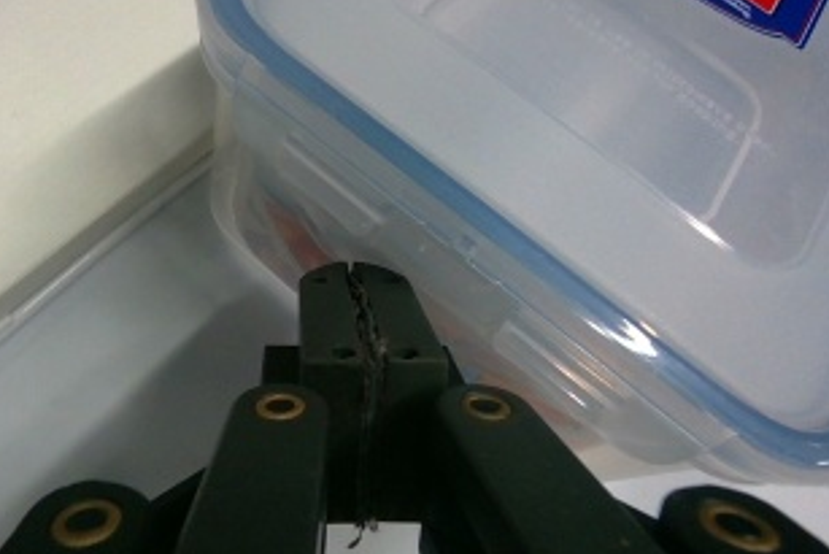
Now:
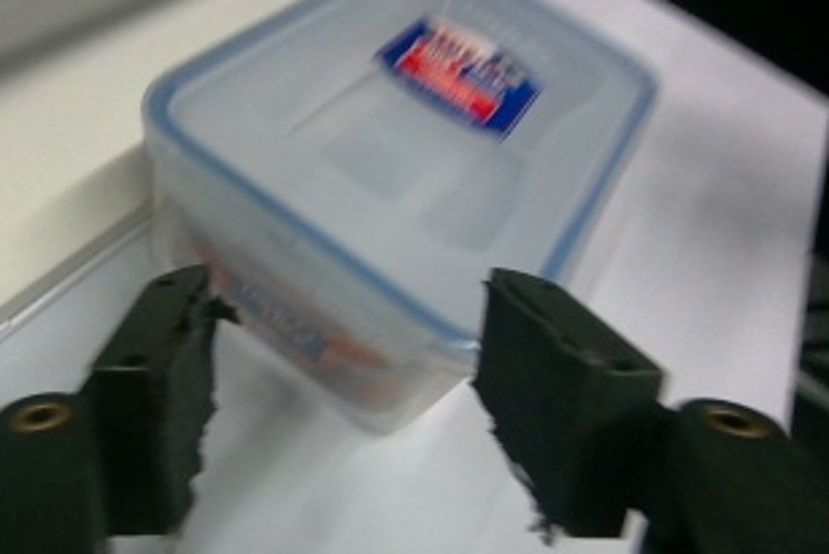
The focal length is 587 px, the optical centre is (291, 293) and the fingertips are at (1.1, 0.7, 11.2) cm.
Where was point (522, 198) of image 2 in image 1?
out of view
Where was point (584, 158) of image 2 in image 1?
out of view
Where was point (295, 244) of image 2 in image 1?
[475, 245]
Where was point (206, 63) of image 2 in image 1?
out of view
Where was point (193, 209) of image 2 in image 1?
[282, 166]
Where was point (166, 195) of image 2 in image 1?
[233, 133]
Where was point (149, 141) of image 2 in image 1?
[211, 47]
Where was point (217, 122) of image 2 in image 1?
[317, 9]
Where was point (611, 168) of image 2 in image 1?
out of view
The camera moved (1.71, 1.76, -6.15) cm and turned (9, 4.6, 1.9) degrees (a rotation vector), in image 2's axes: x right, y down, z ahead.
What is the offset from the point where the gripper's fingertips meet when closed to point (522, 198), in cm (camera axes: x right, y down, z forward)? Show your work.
In image 1: out of view, so can't triangulate
Depth ≈ 16.9 cm
Right of the camera = (x - centre x) * depth / focal length = (522 - 291) * 16.9 / 587 = 6.7 cm
Down from the camera = (y - centre y) * depth / focal length = (198 - 293) * 16.9 / 587 = -2.7 cm
Offset = (right, down, depth) - fingertips = (6.7, -2.7, 16.9) - (1.1, 0.7, 11.2) = (5.6, -3.4, 5.7) cm
Is that point where the fingertips would close? no
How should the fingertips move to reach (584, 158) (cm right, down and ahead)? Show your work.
In image 1: out of view, so can't triangulate
Depth ≈ 18.8 cm
Right of the camera = (x - centre x) * depth / focal length = (584 - 291) * 18.8 / 587 = 9.4 cm
Down from the camera = (y - centre y) * depth / focal length = (158 - 293) * 18.8 / 587 = -4.3 cm
Offset = (right, down, depth) - fingertips = (9.4, -4.3, 18.8) - (1.1, 0.7, 11.2) = (8.3, -5.0, 7.6) cm
Is that point where the fingertips would close? no
